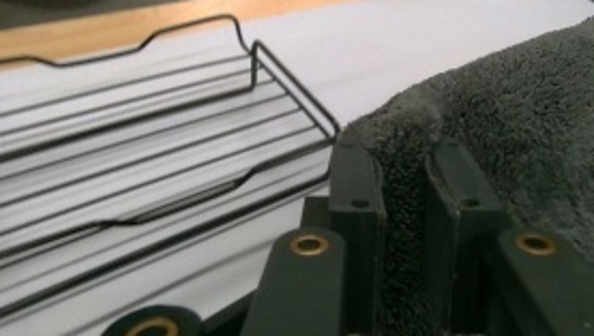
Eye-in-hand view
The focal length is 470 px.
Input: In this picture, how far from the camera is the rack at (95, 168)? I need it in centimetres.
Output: 29.7
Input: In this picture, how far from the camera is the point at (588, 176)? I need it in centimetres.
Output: 13.6
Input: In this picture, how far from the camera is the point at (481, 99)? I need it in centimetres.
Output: 11.2
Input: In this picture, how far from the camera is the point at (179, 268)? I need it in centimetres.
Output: 25.1
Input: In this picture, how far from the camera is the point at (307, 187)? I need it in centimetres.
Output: 29.5
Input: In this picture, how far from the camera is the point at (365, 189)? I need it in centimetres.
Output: 8.3
